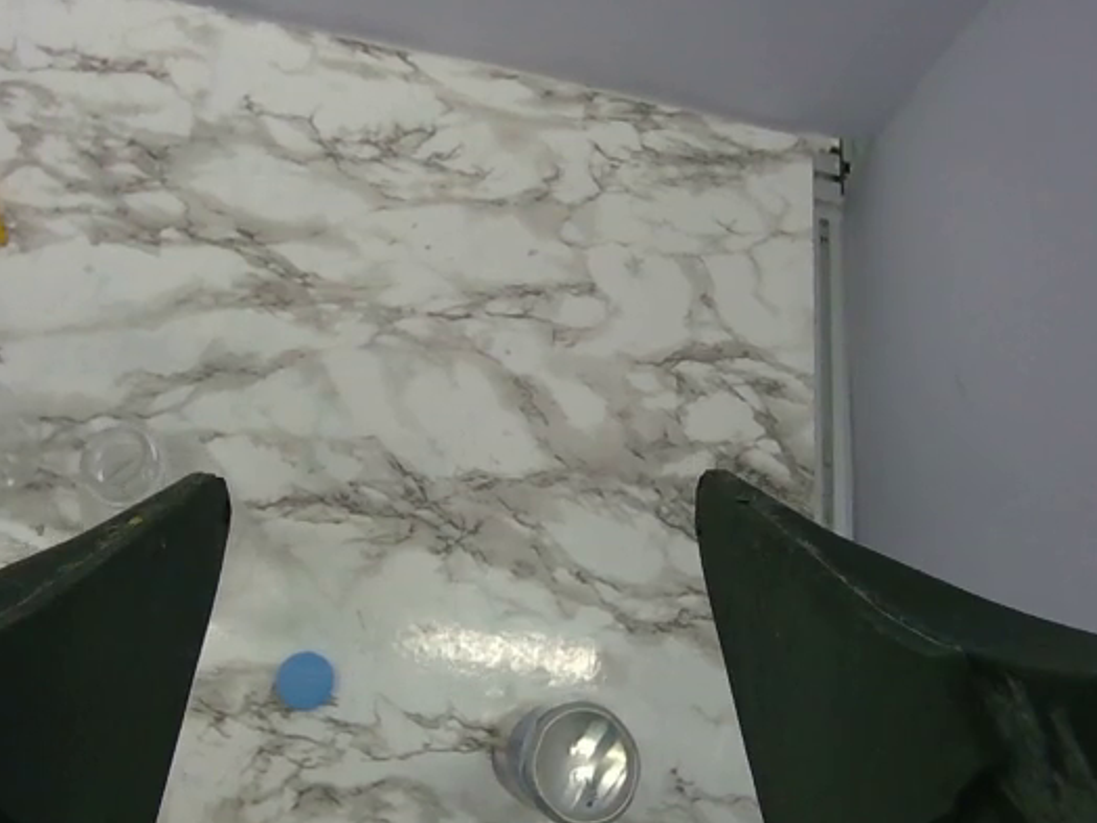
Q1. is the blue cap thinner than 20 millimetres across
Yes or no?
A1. No

